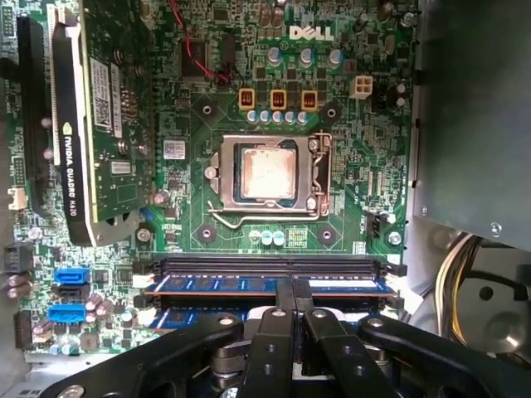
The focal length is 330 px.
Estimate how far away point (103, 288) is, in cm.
20.7
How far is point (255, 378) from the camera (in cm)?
7.7
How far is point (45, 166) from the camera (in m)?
0.192
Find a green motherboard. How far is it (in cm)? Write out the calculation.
Pixel: (271, 152)
Endpoints: (11, 162), (408, 162)
Apparent span = 408 - 11 = 397 px
Actual span ≈ 24.4 cm
Depth = focal length × actual span / apparent span = 330 × 24.4 / 397 = 20.3 cm
